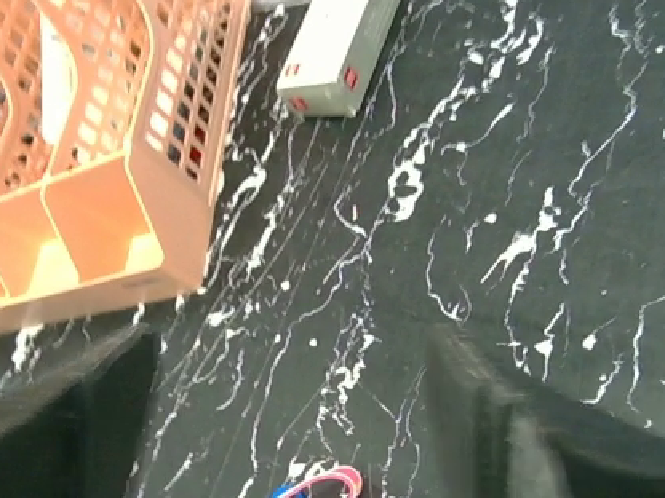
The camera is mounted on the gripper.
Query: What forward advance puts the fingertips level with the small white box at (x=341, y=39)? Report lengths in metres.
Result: 0.318
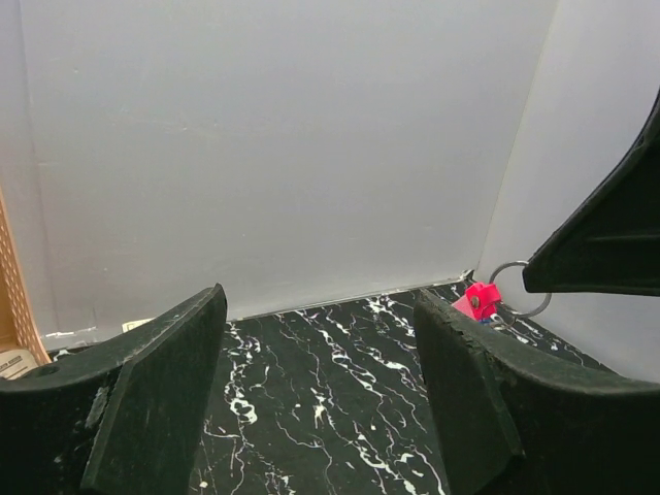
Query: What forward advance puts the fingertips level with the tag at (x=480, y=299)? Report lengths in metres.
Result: 0.039
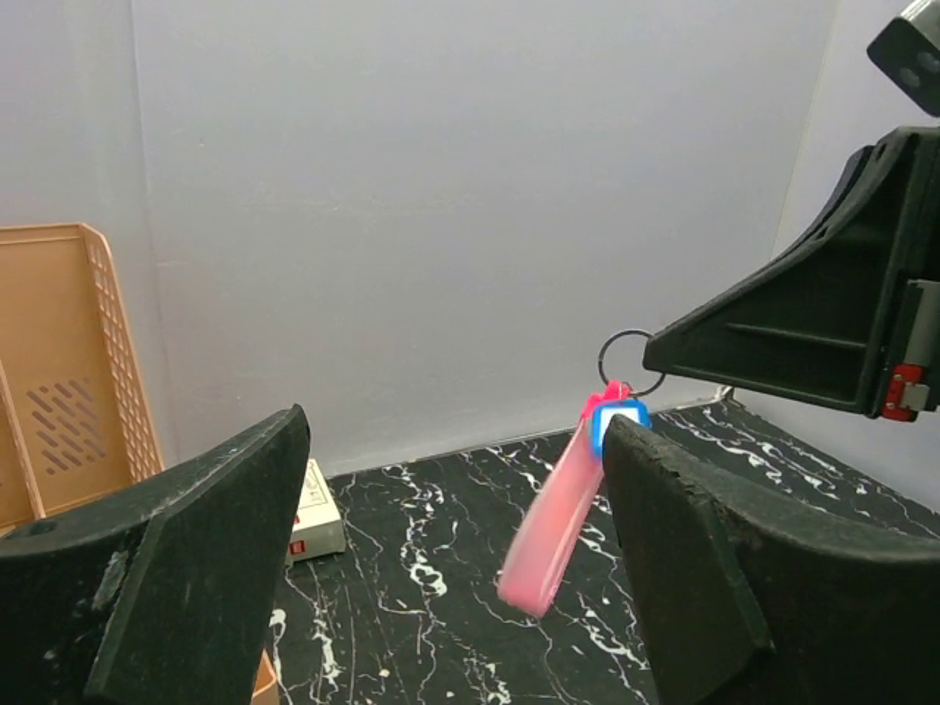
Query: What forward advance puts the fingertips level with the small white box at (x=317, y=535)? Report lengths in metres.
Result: 0.121
